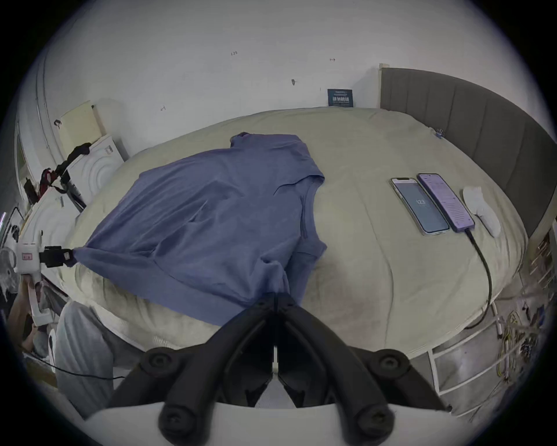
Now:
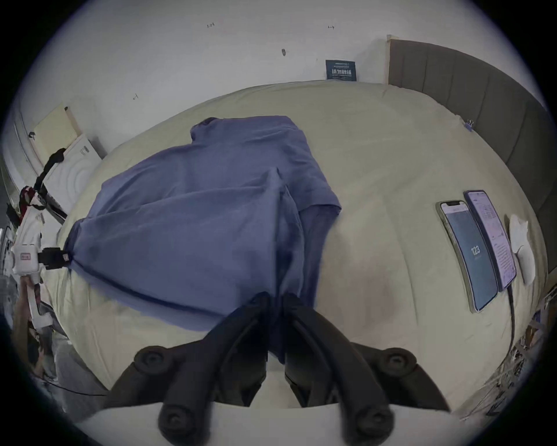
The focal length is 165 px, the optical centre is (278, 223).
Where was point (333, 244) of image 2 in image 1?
[322, 192]
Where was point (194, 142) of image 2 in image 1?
[233, 147]
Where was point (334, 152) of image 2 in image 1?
[325, 154]
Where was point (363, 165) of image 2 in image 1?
[342, 160]
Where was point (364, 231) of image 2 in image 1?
[339, 188]
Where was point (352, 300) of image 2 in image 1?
[332, 214]
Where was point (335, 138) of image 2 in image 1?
[327, 147]
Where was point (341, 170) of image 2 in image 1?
[328, 163]
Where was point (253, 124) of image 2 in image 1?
[275, 137]
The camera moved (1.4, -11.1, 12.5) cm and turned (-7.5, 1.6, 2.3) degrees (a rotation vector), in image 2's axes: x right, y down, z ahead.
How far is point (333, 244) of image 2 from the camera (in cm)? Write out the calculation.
In image 1: (322, 192)
Lens distortion: small
With the camera's turn undone = (322, 192) rotated by (7.5, -1.6, -2.3) degrees = (317, 168)
Shift in y = 168 − 244 = -76 px
Pixels from centre = 168 − 223 = -55 px
Depth = (focal length × move down − pixels from centre × move ahead) ÷ shift = (165 × (-11.1) − (-55) × 12.5) ÷ (-76) = (-1831.5 − (-687.5)) ÷ (-76) = -1144 ÷ (-76) = 15.1 cm
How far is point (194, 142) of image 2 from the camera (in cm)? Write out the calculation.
In image 1: (233, 147)
Lens distortion: too large to triangulate
Depth by eye ≈ 26.2 cm
